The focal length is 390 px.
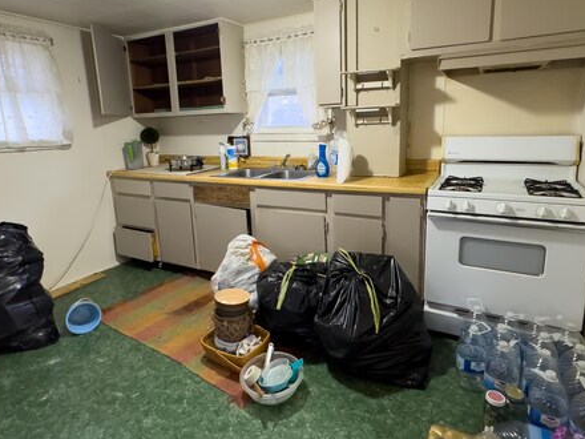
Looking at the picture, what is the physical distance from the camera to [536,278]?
6.16 feet

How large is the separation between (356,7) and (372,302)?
1.89 m

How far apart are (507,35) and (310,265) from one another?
165 cm

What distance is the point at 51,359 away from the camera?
2.31 m

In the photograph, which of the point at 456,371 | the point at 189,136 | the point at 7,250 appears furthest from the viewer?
the point at 189,136

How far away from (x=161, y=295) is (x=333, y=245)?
143 cm

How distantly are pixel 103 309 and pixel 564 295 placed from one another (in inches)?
116

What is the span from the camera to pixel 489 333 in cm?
192

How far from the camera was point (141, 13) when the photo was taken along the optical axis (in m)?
3.16

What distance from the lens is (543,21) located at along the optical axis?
198cm

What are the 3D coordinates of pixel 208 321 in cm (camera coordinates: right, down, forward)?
(-55, 69, 264)

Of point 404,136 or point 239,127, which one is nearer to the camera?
point 404,136

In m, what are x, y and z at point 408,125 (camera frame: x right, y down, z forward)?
(0.84, -0.66, 2.78)

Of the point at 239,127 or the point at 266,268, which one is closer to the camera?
the point at 266,268

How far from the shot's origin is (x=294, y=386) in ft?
5.85

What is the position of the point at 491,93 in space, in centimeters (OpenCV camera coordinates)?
(129, -81, 249)

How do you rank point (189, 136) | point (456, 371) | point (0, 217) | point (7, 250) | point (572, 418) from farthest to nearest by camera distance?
1. point (189, 136)
2. point (0, 217)
3. point (7, 250)
4. point (456, 371)
5. point (572, 418)

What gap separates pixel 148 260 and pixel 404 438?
2.77m

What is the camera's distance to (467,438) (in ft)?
4.74

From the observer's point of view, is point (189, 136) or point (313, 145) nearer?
point (313, 145)

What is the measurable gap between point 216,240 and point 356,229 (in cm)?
124

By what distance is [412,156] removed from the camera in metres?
2.82

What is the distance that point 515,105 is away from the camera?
2.42 metres
